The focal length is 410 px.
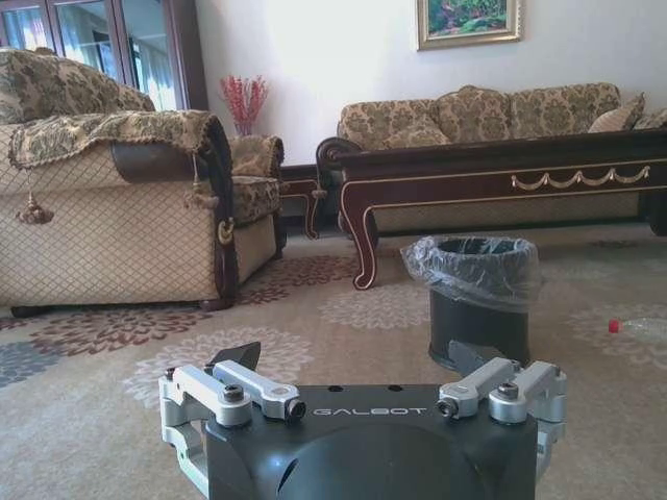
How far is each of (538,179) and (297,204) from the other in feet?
7.604

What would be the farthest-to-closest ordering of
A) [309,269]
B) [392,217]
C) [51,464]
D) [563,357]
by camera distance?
[392,217]
[309,269]
[563,357]
[51,464]

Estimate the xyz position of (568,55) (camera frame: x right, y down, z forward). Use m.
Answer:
(1.815, -1.572, 3.199)

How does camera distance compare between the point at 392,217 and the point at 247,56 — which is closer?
the point at 392,217

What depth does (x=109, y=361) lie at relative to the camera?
107.8 cm

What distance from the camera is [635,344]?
3.139 feet

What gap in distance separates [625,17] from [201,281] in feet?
12.108

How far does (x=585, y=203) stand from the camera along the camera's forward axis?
2.453m

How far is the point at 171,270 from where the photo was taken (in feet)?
4.555

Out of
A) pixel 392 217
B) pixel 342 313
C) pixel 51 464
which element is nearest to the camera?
pixel 51 464

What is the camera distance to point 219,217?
1405mm

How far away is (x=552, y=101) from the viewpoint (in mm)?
2984

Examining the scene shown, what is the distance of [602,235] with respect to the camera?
2.207 meters

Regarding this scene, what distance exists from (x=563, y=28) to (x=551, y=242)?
2063 millimetres

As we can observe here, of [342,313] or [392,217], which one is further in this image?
[392,217]

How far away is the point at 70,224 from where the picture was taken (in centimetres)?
139.7

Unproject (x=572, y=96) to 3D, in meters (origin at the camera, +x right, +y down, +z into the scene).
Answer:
(1.714, -1.163, 2.968)

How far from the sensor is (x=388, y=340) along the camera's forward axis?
1.094 metres

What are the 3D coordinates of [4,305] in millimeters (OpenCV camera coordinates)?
(-1217, 181, 1495)

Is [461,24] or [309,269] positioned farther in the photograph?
[461,24]

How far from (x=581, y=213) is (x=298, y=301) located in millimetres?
1994

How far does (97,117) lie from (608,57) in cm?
361.4

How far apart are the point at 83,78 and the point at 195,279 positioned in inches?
40.16
